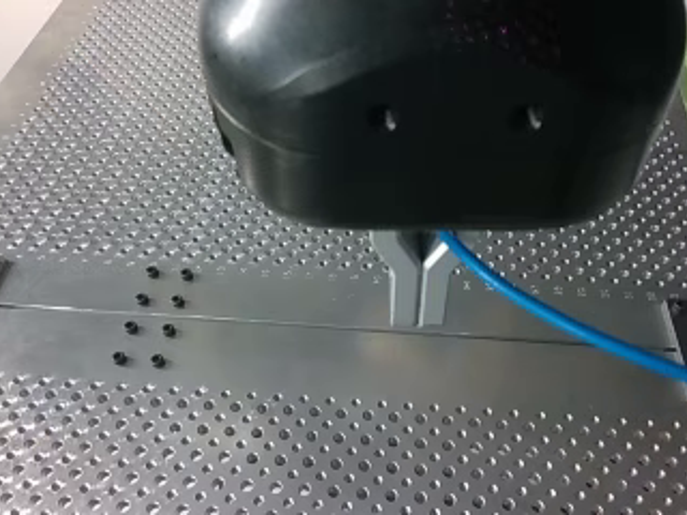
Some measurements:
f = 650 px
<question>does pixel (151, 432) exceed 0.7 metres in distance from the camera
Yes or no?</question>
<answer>no</answer>
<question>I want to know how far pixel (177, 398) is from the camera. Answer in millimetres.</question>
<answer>Close to 499 millimetres.</answer>
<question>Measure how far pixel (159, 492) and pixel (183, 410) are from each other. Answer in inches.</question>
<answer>2.5 inches or so.</answer>
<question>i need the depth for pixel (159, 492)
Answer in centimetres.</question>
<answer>Close to 44.9 centimetres.</answer>
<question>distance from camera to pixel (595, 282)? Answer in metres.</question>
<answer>About 0.571 metres.</answer>
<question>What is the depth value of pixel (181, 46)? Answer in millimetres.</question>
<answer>That's 836 millimetres.</answer>
